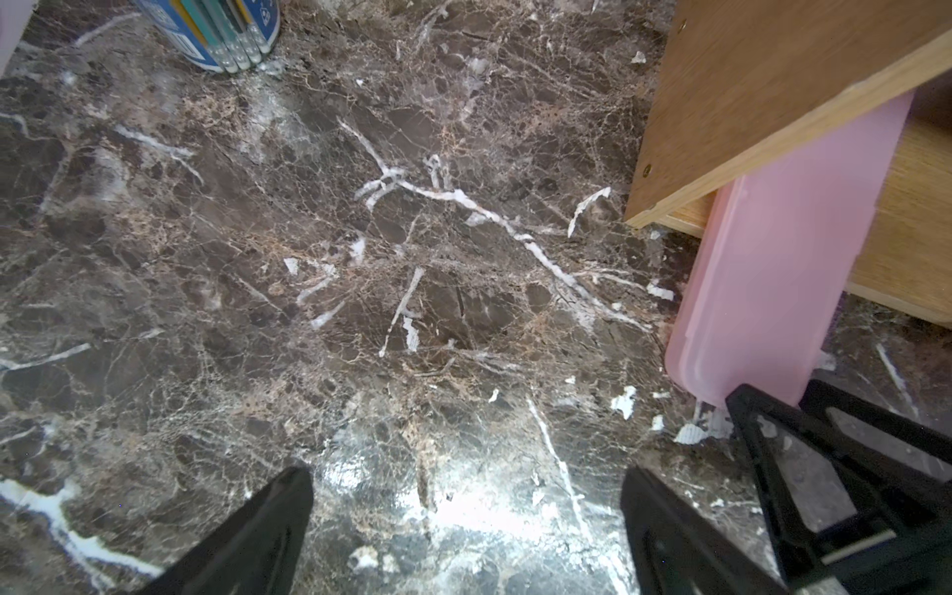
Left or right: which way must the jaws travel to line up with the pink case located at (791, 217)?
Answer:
right
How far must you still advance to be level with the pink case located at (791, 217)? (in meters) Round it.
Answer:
0.11m
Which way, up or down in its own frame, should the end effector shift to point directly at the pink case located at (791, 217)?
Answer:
up
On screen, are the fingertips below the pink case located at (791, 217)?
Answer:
yes
